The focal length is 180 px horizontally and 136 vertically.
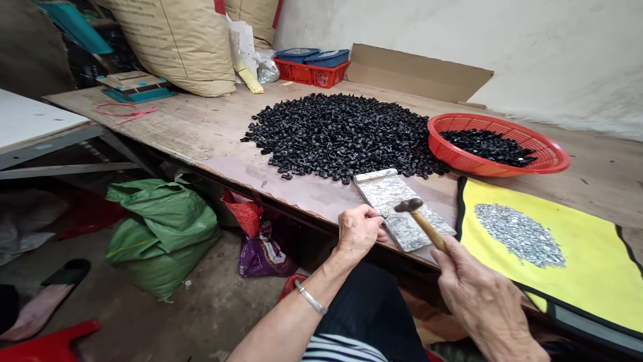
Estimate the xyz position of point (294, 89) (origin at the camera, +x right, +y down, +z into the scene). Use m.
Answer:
(-0.123, -0.550, 0.785)

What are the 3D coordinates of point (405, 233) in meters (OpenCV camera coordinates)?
(0.148, 0.123, 0.327)

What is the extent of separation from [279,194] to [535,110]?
3.683 feet

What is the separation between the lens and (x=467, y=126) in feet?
1.80

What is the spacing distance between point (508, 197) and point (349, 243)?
16.84 inches

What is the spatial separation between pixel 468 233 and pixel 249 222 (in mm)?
527

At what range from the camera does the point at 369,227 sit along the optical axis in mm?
274

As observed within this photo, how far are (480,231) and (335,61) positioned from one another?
0.91 meters

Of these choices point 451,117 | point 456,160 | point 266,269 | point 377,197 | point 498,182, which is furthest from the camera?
point 266,269

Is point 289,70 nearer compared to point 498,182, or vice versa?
point 498,182

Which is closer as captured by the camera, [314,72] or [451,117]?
[451,117]

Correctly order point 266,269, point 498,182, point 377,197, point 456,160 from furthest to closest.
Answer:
point 266,269
point 498,182
point 456,160
point 377,197

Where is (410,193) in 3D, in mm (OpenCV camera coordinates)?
(191, 35, 392)

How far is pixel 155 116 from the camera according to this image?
565 millimetres

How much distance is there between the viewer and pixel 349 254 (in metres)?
0.25

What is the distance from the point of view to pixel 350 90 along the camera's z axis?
816 millimetres

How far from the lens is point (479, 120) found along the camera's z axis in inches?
21.16

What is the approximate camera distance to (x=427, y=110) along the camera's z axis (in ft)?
2.45

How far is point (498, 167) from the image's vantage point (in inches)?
15.06

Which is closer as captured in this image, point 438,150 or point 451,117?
point 438,150

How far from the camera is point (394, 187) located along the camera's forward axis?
40.6cm

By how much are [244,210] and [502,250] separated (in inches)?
22.40

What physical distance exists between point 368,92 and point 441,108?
1.115 ft
